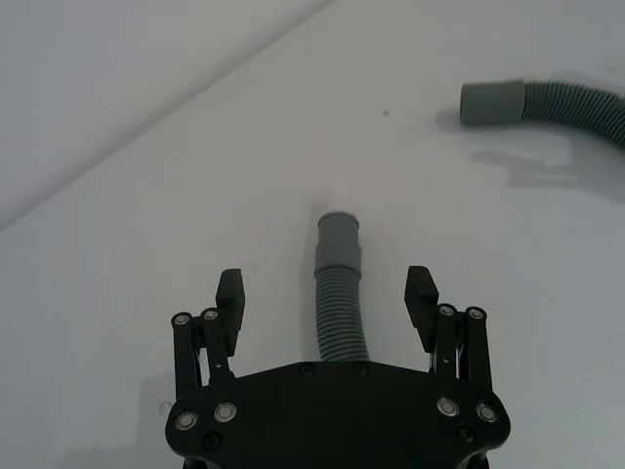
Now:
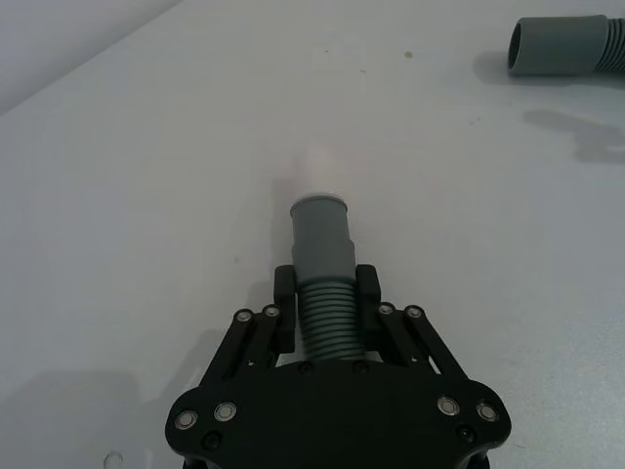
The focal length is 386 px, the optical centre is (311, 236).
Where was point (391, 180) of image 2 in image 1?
[368, 228]
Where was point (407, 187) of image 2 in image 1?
[379, 232]
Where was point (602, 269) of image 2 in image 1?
[518, 286]
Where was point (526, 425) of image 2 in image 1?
hidden
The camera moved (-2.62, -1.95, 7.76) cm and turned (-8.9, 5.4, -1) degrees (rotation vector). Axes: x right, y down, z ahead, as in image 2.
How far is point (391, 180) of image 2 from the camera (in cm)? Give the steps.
In image 1: (368, 228)
Lens distortion: small
Without the rotation = (368, 228) rotated by (8.9, -5.4, 1) degrees = (332, 168)
Shift in x = 332 - 391 = -59 px
Pixels from centre = 332 - 311 = 21 px
Depth = (focal length * move right - pixels from centre * move ahead) / shift = (386 * (-2.62) - 21 * 7.76) / (-59) = (-1011.32 - 162.96) / (-59) = -1174.28 / (-59) = 19.9 cm
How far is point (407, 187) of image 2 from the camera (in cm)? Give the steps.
In image 1: (379, 232)
Lens distortion: small
Without the rotation = (379, 232) rotated by (8.9, -5.4, 1) degrees = (343, 173)
Shift in x = 343 - 407 = -64 px
Pixels from centre = 343 - 311 = 32 px
Depth = (focal length * move right - pixels from centre * move ahead) / shift = (386 * (-2.62) - 32 * 7.76) / (-64) = (-1011.32 - 248.32) / (-64) = -1259.64 / (-64) = 19.7 cm
